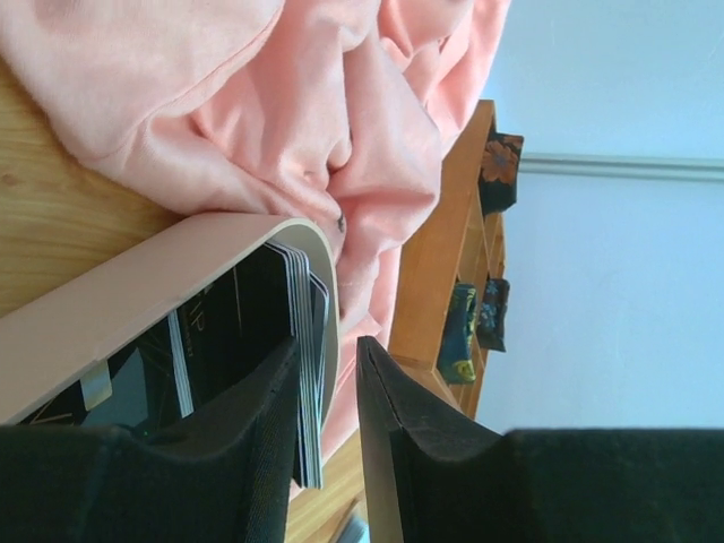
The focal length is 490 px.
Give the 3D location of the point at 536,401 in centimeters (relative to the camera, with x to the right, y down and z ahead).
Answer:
(30.8, 23.0, 88.5)

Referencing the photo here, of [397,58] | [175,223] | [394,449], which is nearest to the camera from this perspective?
[394,449]

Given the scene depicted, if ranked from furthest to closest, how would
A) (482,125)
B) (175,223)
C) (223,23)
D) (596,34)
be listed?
(596,34), (482,125), (175,223), (223,23)

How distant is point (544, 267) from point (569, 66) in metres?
0.41

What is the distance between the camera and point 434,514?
54 mm

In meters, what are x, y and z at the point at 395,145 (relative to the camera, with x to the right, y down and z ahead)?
(0.014, -0.054, 0.213)

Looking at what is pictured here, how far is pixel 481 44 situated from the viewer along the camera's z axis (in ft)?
1.10

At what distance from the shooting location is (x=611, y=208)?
870mm

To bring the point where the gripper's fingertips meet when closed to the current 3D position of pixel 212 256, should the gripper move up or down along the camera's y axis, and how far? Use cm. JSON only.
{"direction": "up", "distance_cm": 2.4}

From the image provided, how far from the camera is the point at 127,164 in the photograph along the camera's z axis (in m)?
0.13

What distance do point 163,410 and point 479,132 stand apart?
0.38 m

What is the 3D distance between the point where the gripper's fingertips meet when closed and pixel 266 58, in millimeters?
97

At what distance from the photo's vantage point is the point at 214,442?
2.55 inches

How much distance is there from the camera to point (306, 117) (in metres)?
0.17

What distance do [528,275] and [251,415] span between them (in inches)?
34.88

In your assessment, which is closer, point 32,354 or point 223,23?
point 32,354

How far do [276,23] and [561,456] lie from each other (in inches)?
6.51

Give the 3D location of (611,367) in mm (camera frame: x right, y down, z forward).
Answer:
(418, 161, 849)

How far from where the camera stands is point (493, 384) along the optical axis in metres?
0.91

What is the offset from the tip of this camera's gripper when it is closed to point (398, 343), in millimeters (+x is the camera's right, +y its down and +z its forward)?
(40, 36, 237)

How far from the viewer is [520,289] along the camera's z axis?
2.986 feet

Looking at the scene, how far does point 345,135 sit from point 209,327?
86mm

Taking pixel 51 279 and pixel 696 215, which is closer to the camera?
pixel 51 279

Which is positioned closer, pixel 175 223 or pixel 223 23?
pixel 223 23

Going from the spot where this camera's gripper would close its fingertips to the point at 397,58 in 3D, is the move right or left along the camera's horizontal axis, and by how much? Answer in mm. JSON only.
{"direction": "right", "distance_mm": 30}

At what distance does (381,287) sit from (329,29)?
0.16 metres

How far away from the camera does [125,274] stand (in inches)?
4.95
